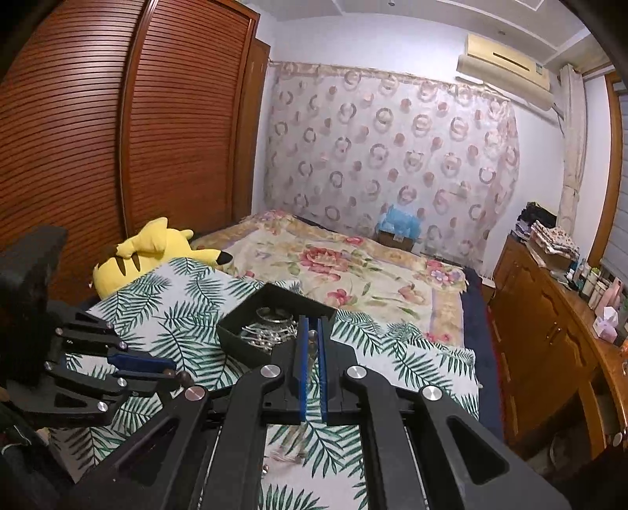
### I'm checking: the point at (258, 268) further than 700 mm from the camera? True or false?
true

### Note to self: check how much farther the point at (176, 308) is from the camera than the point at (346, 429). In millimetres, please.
around 142 mm

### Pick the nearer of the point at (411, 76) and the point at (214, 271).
the point at (214, 271)

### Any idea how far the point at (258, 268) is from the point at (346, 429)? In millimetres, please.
around 897 mm

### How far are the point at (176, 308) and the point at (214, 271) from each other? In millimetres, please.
around 141 mm

